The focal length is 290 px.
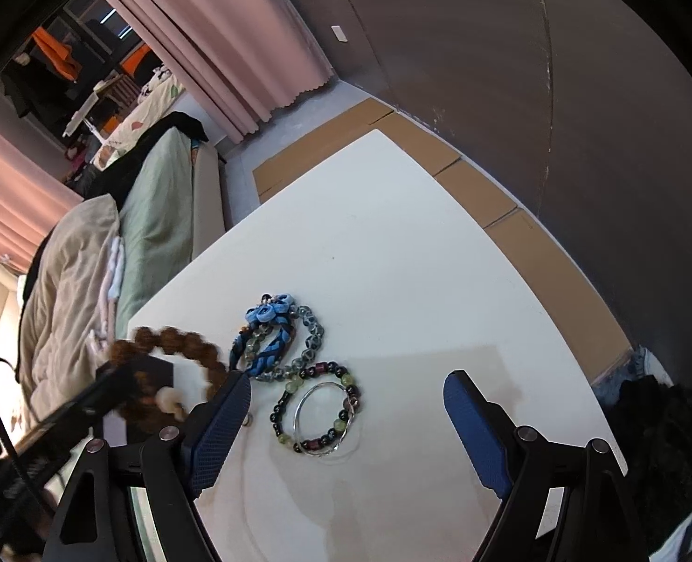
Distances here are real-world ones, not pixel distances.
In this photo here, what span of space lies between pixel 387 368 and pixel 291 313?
0.087 metres

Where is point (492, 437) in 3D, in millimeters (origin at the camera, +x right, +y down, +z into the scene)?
(43, 45, 67)

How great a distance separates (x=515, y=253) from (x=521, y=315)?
1.825 ft

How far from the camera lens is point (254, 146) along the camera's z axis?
1.432 m

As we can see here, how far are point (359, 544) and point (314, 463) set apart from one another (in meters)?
0.066

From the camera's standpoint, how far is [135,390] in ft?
0.424

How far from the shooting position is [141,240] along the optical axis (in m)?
0.523

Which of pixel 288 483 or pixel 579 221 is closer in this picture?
pixel 288 483

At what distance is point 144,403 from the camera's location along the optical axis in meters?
0.137

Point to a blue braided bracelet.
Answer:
[268,337]

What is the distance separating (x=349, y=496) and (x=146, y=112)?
1880 mm

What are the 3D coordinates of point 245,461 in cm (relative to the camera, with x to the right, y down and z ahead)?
(-7.9, 13.9, 18.2)

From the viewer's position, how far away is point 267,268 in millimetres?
261

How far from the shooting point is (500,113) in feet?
1.655

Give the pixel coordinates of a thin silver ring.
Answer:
[324,418]

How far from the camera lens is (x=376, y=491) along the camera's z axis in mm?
138

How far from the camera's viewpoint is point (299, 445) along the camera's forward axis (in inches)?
6.68

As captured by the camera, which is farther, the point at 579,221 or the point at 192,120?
the point at 192,120

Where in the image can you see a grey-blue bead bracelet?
(310, 337)

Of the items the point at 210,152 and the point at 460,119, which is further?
the point at 210,152
